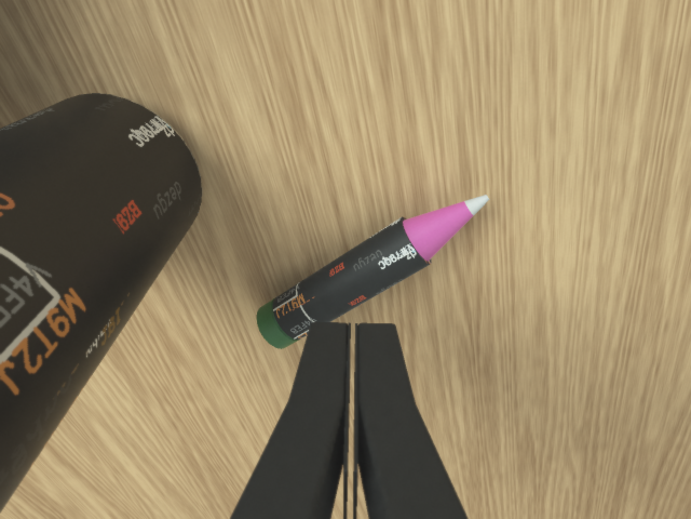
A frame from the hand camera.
[INFO] closer to camera (pixel <201, 238> vs pixel <124, 471>): pixel <201, 238>
[INFO] which farther pixel <560, 482> vs the marker at <363, 273>: pixel <560, 482>
[INFO] distance camera to pixel <280, 231> (m): 0.160
